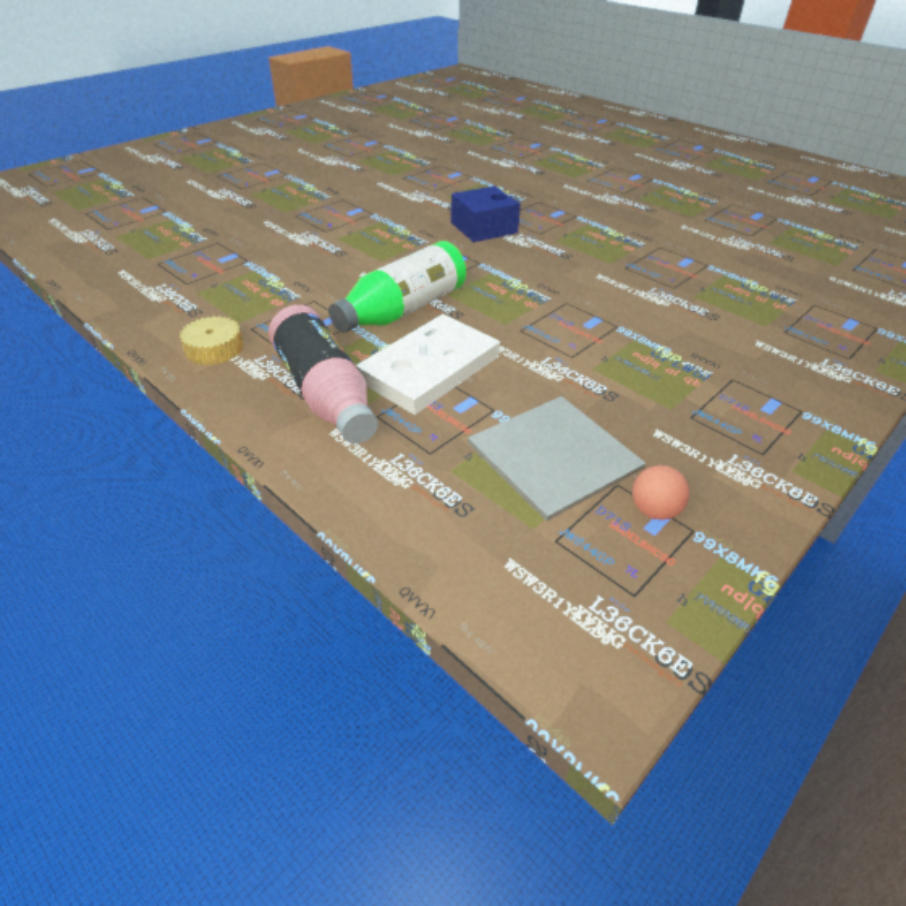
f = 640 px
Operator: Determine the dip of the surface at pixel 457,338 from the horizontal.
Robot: About 0 degrees.
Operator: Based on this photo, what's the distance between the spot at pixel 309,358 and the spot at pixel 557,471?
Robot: About 0.225 m.
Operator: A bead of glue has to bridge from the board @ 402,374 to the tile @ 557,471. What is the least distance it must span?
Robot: About 0.058 m.
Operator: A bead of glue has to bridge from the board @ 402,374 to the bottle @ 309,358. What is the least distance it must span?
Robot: About 0.008 m.
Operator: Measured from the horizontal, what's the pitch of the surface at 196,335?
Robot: About 0 degrees.
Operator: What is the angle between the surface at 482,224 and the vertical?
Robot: About 0 degrees.
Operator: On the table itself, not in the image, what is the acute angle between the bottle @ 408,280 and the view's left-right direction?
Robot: About 47 degrees.
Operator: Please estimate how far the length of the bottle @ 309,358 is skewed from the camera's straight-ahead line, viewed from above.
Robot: About 29 degrees.
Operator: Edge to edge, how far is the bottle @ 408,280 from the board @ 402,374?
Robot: About 0.029 m.
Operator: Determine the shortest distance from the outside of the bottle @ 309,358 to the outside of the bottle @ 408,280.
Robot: About 0.016 m.
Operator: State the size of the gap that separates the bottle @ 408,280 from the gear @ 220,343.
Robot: About 0.086 m.
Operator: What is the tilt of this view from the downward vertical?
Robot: About 47 degrees.
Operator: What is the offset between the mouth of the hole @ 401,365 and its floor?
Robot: About 0.007 m.
